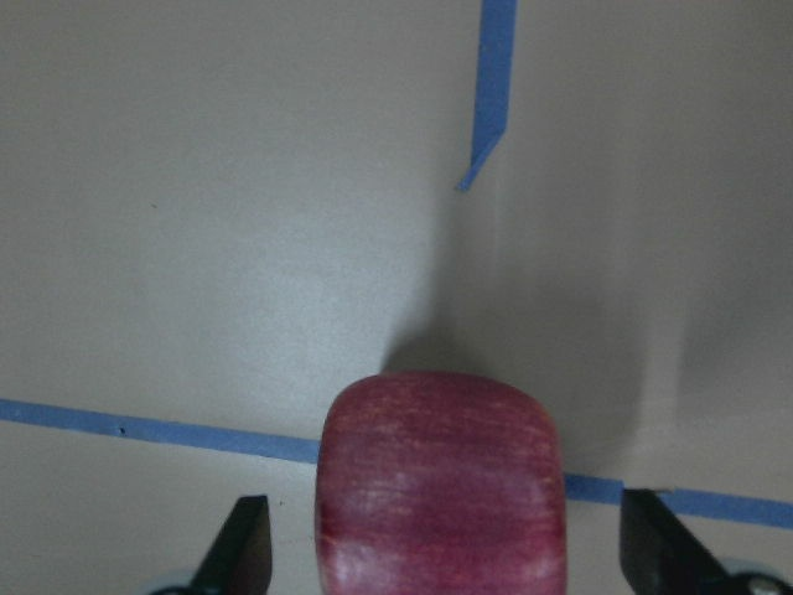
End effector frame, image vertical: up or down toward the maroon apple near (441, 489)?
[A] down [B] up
[B] up
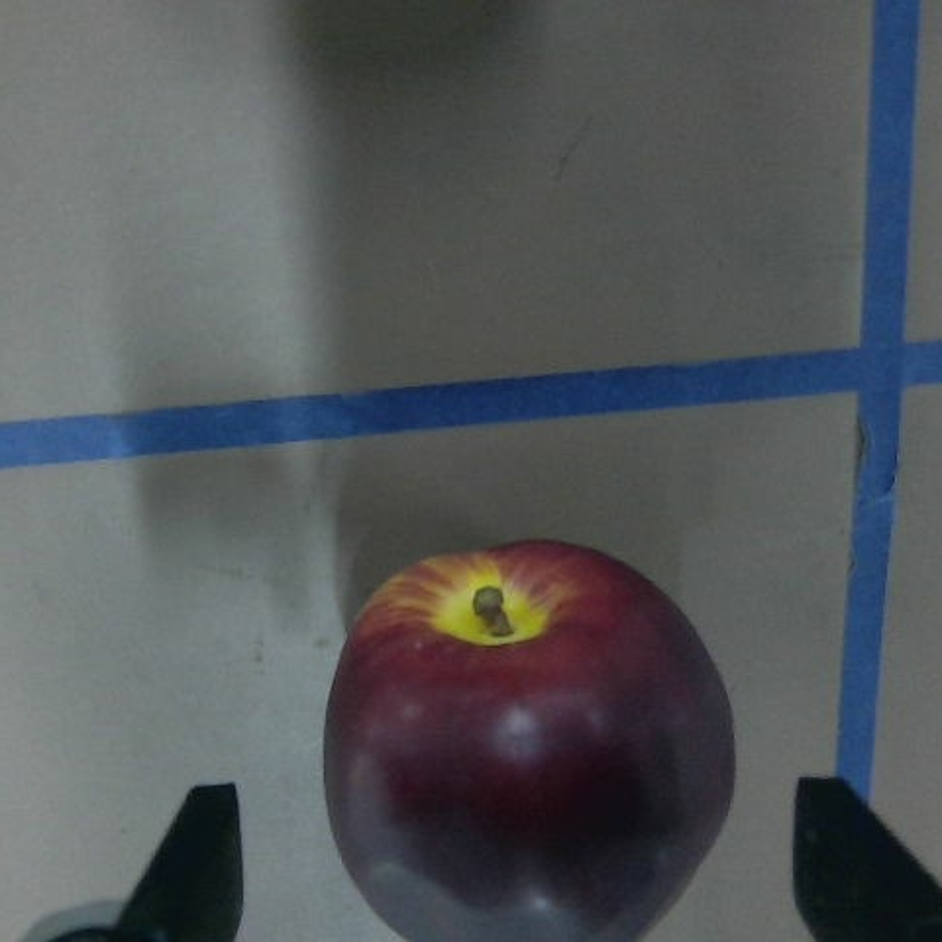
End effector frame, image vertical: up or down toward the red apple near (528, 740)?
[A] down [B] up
[B] up
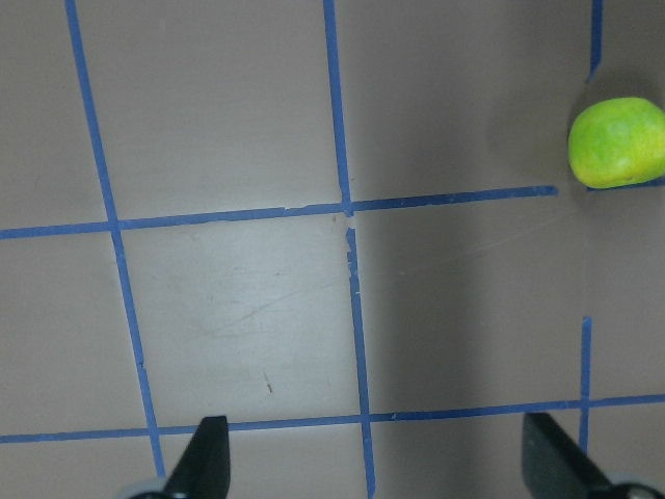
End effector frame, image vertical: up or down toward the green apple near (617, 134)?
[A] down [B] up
[B] up
